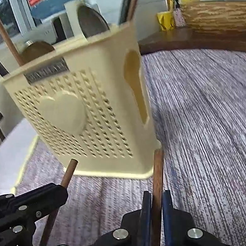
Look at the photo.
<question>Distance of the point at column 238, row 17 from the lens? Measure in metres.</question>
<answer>0.508 m</answer>
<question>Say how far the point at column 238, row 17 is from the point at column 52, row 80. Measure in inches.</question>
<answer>26.2 in</answer>
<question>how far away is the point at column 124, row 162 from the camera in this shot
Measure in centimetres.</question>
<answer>20.2 cm</answer>
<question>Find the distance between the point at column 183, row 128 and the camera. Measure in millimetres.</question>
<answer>255 mm</answer>
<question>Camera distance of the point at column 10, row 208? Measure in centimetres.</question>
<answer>11.9 cm</answer>
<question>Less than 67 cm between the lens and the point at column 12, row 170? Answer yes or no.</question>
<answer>yes</answer>
